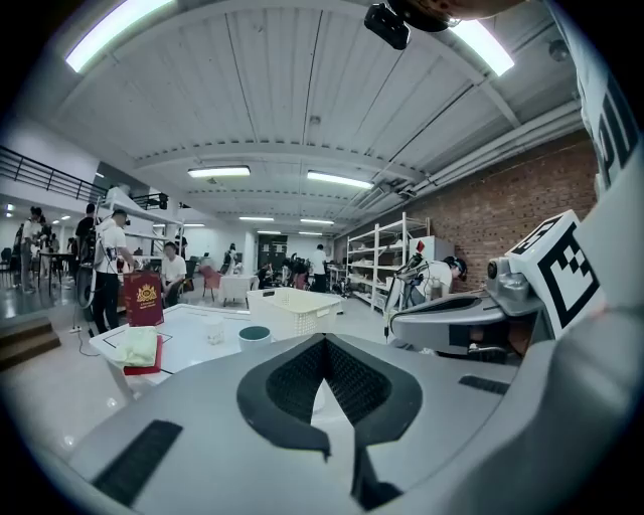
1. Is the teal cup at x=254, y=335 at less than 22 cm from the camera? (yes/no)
No.
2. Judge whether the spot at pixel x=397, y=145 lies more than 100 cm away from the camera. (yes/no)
Yes.
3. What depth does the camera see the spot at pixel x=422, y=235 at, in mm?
Its depth is about 2740 mm.
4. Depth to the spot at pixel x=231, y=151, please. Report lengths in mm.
Maybe 1876 mm.
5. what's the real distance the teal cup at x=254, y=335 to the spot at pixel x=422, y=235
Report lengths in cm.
~333.4 cm
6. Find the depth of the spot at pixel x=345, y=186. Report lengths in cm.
Roughly 343.6 cm.
